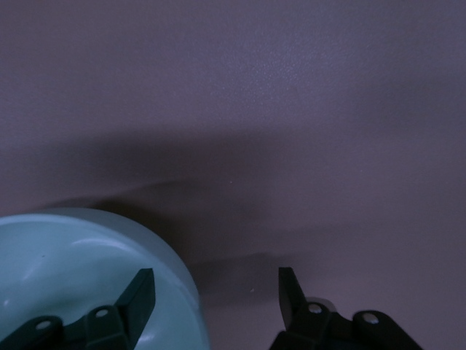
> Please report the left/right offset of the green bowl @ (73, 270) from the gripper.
It comes to 8.2 cm to the left.
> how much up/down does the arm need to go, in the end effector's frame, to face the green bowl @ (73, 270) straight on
It's 0.5 cm up.
